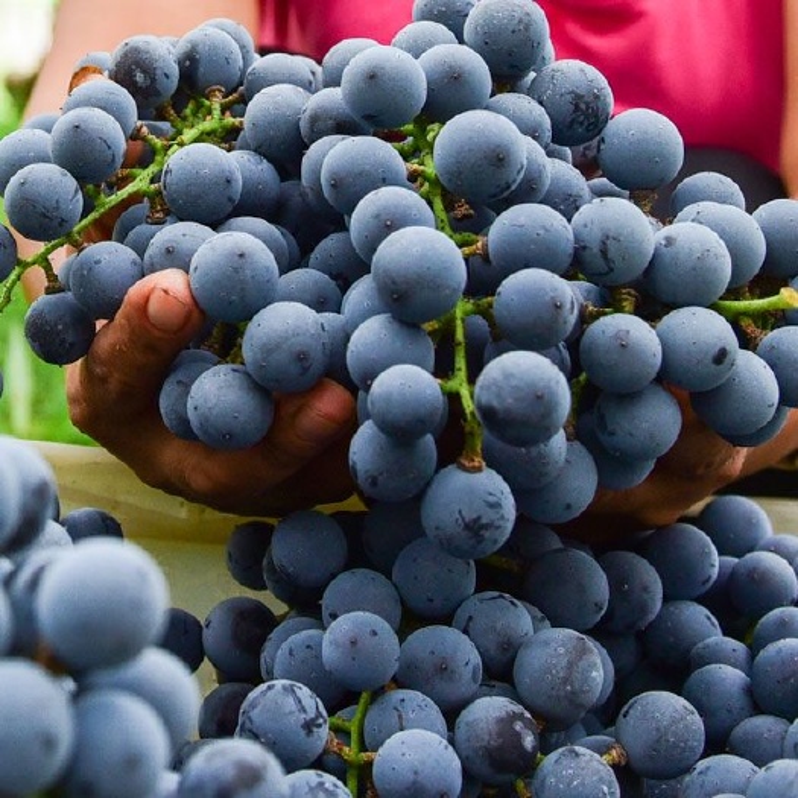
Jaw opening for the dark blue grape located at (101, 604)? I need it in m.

about 0.017 m

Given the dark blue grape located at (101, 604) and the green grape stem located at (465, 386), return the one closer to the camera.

the dark blue grape

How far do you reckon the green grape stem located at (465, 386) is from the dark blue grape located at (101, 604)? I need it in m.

about 0.122 m

